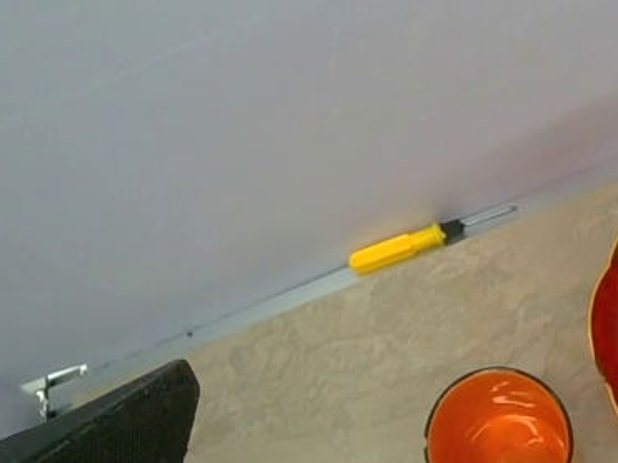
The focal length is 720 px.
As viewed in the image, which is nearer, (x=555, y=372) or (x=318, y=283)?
(x=555, y=372)

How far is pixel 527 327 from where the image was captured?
0.511 m

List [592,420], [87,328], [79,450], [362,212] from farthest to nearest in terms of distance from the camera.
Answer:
[87,328], [362,212], [592,420], [79,450]

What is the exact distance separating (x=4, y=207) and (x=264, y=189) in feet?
0.537

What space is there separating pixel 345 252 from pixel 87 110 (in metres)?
0.235

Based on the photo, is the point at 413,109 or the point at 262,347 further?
the point at 262,347

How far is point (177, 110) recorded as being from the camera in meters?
0.467

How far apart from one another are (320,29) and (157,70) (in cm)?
9.7

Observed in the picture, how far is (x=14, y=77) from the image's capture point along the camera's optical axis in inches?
16.99

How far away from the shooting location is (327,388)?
55.3 centimetres

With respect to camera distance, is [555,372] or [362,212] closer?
[555,372]

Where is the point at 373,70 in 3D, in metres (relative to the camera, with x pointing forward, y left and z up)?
(0.463, -0.043, 0.103)

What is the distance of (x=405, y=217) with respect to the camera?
0.583 m

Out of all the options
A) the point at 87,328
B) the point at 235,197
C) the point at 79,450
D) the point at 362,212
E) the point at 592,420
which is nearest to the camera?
the point at 79,450

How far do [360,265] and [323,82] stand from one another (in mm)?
181

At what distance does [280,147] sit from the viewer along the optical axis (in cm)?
50.4

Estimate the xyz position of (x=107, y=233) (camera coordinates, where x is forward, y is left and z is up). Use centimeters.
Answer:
(54.4, 13.8, -0.2)

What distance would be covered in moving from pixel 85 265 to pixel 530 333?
1.084 ft

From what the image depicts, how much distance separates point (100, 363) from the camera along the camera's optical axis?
2.176ft

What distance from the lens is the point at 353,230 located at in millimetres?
585

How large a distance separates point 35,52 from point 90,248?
0.169 metres

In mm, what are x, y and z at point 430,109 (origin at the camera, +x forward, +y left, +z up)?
(496, -86, 85)

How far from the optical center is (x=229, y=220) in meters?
0.552
